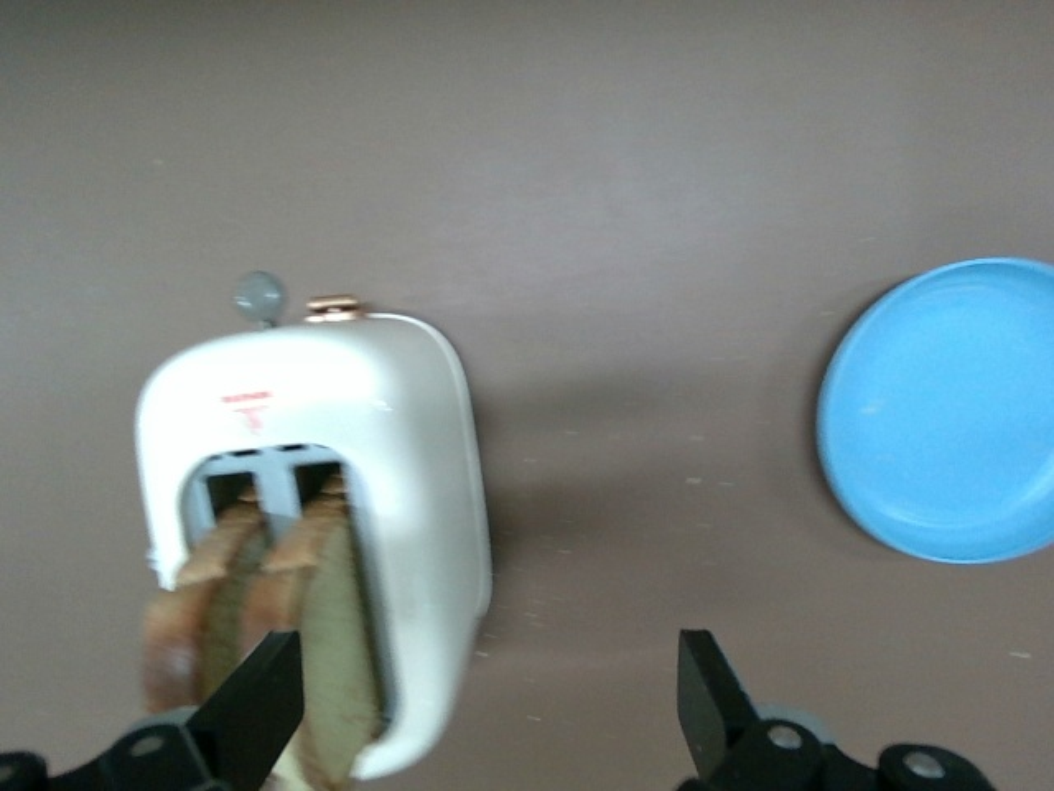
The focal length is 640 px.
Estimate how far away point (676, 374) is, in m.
0.430
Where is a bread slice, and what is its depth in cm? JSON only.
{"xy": [305, 589], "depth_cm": 24.4}
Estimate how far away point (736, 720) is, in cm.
11.3
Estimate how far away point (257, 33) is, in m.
0.406
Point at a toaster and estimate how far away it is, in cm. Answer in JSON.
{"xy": [353, 391], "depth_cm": 27.4}
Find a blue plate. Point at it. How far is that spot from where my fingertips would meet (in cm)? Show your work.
Where the fingertips would meet: pixel (492, 643), depth ≈ 16.4 cm
Blue plate: pixel (934, 421), depth ≈ 41.9 cm
Forward = object depth − fingertip depth = 41.9 − 16.4 = 25.5 cm
Right of the fingertips ≈ 27.7 cm
Down from the fingertips ≈ -5.0 cm
Distance = √(forward² + right² + down²) = √(25.5² + 27.7² + (-5.0)²) = 38.0 cm
